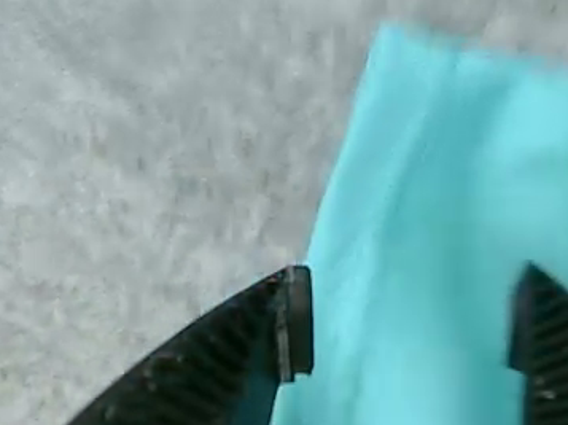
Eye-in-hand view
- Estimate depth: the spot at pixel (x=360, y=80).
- It's roughly 17.6 centimetres from the lens.
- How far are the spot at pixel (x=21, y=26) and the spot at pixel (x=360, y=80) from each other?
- I'd say 8.5 centimetres.
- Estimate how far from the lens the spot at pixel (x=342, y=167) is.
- It's about 17.8 centimetres away.
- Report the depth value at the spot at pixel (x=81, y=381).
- I'd estimate 18.8 centimetres.
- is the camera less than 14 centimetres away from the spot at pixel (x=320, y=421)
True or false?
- False.
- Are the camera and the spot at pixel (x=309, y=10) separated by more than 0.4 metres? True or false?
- False.
